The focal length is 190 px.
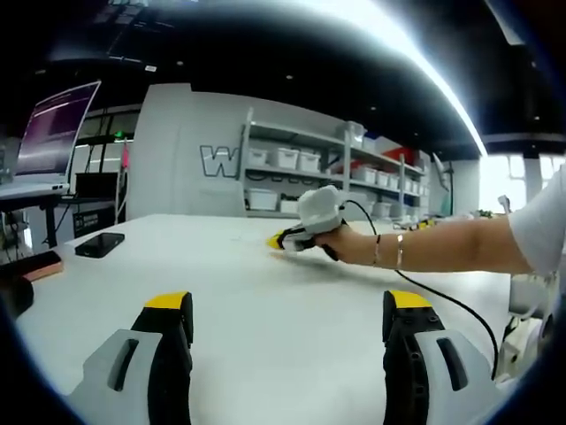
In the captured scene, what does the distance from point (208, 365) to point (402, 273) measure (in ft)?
1.182

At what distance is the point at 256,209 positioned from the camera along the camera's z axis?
2.839 metres

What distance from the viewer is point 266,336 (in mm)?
144

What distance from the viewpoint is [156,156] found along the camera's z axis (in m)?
2.455

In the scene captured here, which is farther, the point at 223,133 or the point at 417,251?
the point at 223,133

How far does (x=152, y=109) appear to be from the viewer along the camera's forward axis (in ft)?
7.475

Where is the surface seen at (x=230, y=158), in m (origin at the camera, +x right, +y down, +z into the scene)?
(-0.987, -0.944, 3.108)

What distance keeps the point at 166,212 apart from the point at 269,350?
3.163 meters

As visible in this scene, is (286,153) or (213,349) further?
(286,153)

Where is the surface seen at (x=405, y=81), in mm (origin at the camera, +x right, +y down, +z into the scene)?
(2062, -2274, 2136)

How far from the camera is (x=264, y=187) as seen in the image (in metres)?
3.316

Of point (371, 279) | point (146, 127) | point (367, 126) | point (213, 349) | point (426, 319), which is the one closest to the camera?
point (426, 319)

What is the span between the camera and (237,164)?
3163 mm

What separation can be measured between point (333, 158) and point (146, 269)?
4.019m

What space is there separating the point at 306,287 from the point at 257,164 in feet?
8.608

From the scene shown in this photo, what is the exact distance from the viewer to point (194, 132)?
2.753 m

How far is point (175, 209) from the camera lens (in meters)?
2.696

